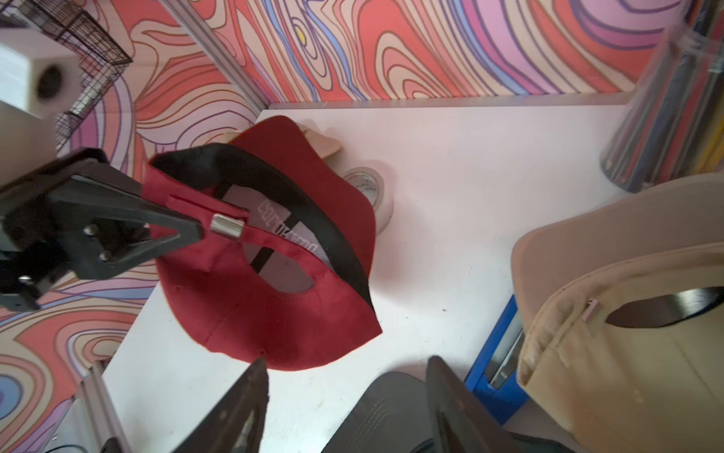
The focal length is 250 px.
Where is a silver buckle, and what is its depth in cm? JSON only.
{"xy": [227, 227], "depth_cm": 19.5}
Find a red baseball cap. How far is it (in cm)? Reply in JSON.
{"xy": [274, 314], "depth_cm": 22.0}
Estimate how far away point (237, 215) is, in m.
0.197
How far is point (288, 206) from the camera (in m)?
0.223
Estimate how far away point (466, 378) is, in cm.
25.0
